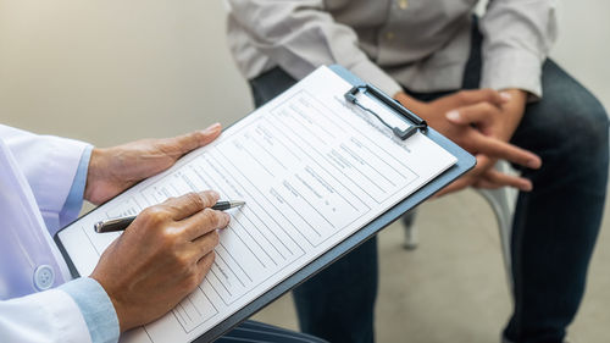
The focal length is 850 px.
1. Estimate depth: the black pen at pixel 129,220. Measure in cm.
76.6
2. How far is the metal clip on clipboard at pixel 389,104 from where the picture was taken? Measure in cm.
80.7
